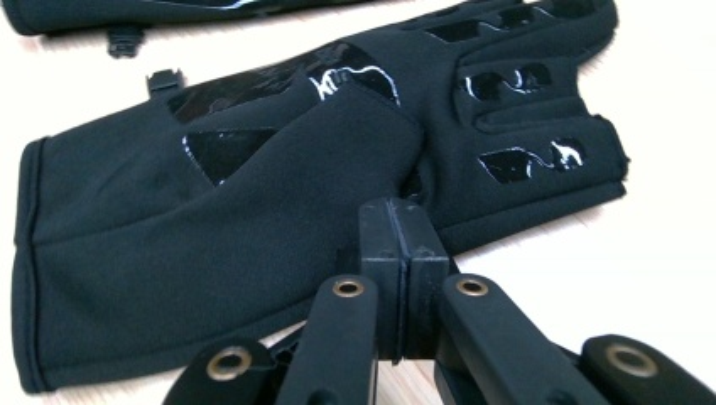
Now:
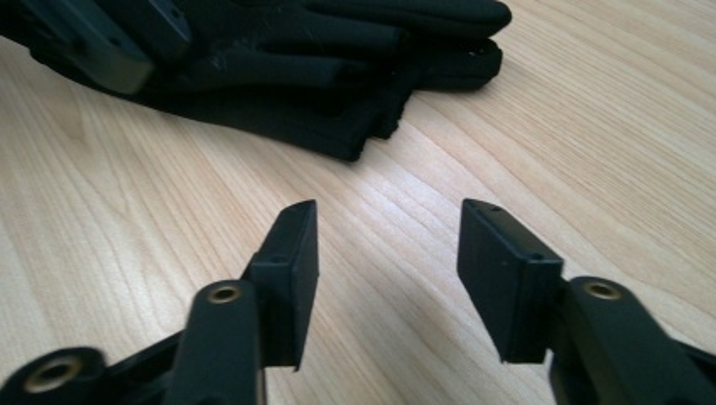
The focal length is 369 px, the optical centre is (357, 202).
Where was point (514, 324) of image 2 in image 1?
on the gripper
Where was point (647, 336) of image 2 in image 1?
on the gripper
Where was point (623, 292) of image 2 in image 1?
on the gripper
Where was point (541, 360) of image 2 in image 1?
on the gripper
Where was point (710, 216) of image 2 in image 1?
out of view
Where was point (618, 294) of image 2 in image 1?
on the gripper
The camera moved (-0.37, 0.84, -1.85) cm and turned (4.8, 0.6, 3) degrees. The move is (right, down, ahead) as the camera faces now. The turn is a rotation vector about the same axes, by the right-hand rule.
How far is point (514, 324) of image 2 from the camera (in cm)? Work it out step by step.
Match in image 1: it moves with the camera, so can't triangulate
Depth by eye ≈ 7.2 cm
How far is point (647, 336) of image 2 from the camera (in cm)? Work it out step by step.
Match in image 1: it moves with the camera, so can't triangulate
Depth by eye ≈ 5.5 cm
